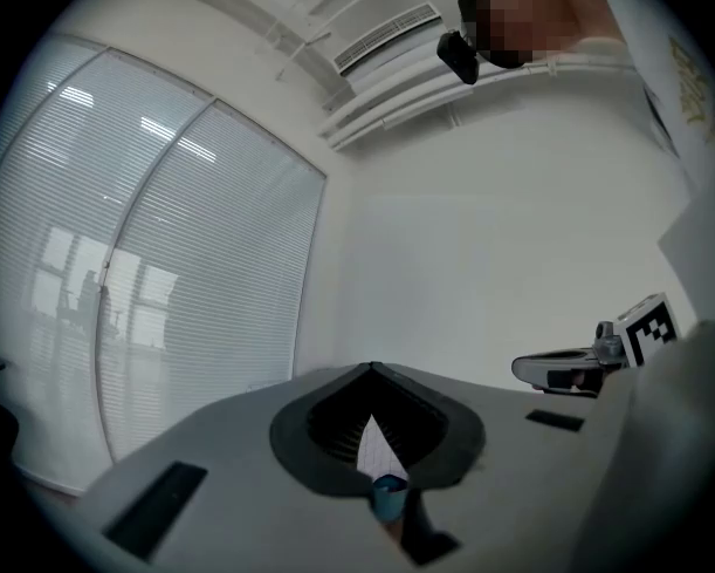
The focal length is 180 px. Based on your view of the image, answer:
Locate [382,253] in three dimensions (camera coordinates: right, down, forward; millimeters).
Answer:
(166, -223, 1176)

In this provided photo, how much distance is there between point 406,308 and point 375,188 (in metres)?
1.065

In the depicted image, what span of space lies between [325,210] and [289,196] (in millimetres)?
313

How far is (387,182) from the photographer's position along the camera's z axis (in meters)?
1.305

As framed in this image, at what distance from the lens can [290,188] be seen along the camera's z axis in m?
1.091

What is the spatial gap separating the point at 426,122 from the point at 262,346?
2.208 meters

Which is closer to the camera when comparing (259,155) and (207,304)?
(207,304)

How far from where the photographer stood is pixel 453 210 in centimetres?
91.5

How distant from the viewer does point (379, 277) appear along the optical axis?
114.3 cm

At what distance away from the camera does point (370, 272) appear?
120.2 cm

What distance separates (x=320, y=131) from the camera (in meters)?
1.229

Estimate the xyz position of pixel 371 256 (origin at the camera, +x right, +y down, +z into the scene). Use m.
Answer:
(0.099, -0.215, 1.228)

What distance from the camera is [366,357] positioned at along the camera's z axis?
105.2 centimetres

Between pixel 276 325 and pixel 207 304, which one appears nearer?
pixel 207 304

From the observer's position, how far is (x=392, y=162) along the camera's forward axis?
1.328m

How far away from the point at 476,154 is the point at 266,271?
1.554 m

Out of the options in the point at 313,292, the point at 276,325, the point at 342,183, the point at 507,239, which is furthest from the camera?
the point at 342,183

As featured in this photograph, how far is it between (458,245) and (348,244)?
0.844 meters

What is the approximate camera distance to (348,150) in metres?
1.545

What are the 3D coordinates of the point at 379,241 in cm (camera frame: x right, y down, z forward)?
(15.6, -31.4, 121.2)

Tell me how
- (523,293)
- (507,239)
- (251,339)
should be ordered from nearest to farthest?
1. (523,293)
2. (507,239)
3. (251,339)

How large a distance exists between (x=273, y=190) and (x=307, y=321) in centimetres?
88.5

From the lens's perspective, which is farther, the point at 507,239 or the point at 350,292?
the point at 350,292
